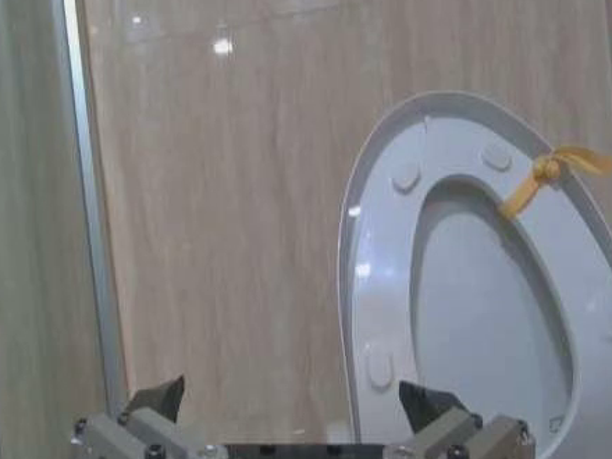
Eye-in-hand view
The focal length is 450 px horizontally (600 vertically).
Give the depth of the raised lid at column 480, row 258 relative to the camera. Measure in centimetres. 67.7 centimeters
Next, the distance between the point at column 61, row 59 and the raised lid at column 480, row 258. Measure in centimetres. 78.4 centimeters
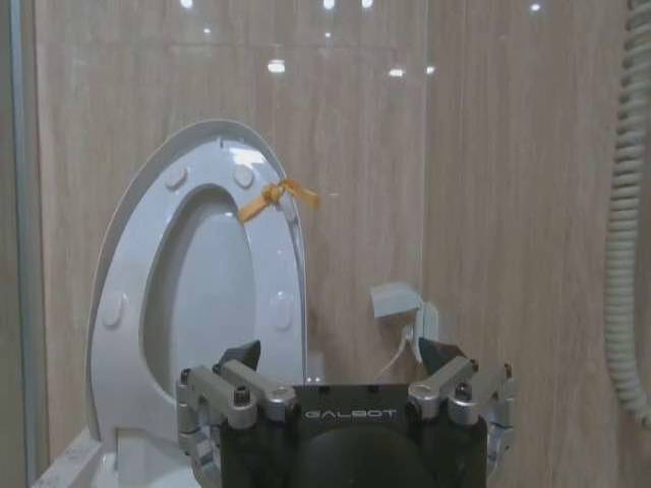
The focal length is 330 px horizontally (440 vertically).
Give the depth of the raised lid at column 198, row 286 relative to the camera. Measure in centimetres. 64.0 centimeters
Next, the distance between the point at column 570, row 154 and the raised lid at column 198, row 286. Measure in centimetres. 60.6 centimeters
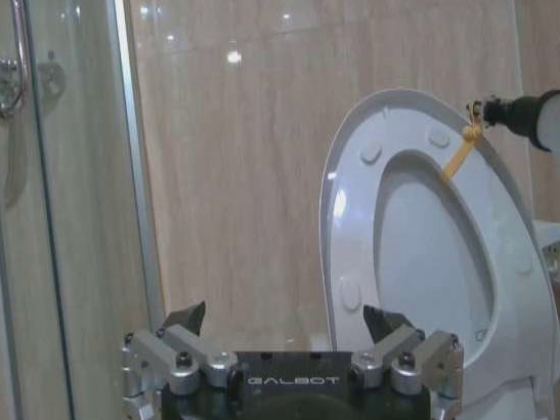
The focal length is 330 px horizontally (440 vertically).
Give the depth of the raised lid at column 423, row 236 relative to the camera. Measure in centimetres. 65.9 centimeters
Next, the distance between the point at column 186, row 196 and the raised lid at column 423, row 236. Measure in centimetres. 59.6 centimeters
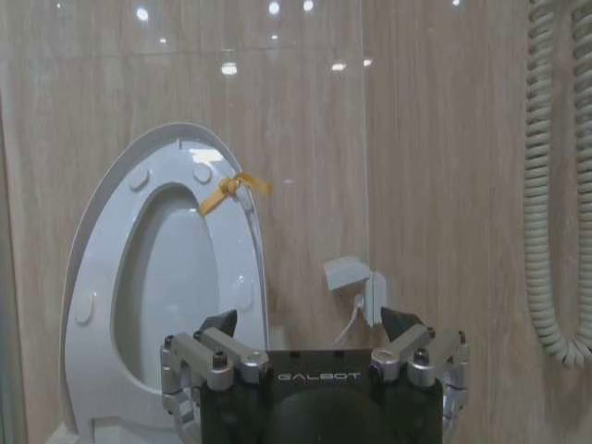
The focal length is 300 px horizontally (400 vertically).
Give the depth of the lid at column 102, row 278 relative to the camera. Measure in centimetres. 57.1 centimeters
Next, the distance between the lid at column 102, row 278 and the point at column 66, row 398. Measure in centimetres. 16.8 centimeters
